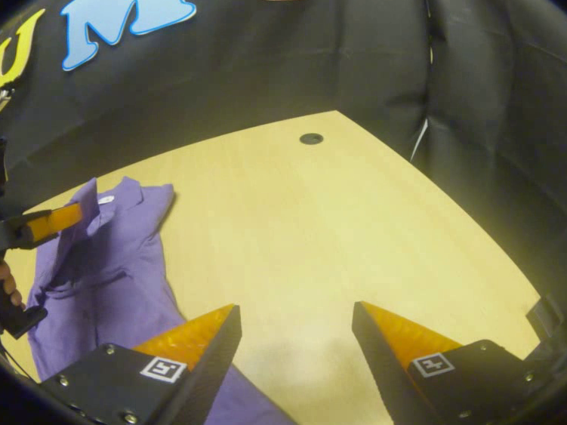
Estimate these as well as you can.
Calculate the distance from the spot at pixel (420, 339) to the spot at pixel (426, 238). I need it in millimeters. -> 268 mm or so.
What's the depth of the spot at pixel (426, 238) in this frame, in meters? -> Somewhere near 0.312 m.
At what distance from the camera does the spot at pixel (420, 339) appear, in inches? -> 3.4 in from the camera.
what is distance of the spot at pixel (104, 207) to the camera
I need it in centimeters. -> Maybe 45.7 cm.
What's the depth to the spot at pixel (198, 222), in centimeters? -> Close to 40.0 cm.
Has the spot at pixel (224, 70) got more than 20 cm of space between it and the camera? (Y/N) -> Y.
